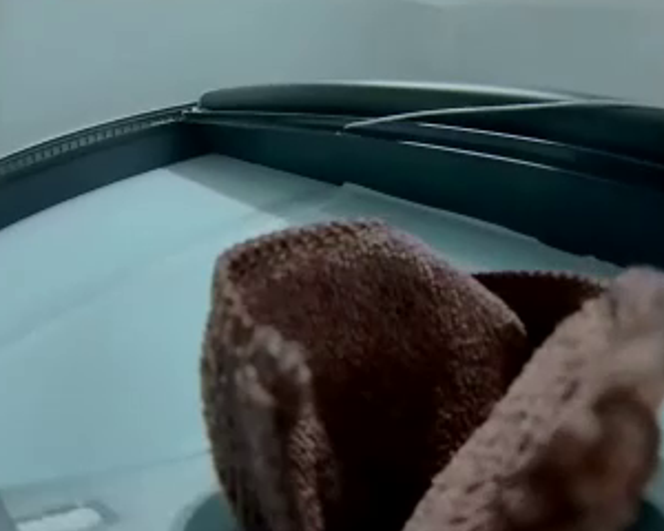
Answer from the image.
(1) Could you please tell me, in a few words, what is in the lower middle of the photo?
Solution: Folded brown textured fabric
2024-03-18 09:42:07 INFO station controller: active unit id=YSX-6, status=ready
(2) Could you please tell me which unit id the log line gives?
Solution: The unit id in the log line is YSX-6.
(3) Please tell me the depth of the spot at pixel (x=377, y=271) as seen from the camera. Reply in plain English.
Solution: 7.1 cm, roughly.
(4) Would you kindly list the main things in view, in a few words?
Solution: Brown fabric, pale bluish surface, dark raised rim
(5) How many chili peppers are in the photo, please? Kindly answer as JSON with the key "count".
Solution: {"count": 0}
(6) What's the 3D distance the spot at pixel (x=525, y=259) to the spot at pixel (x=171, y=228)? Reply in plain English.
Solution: It comes to 31.7 cm.
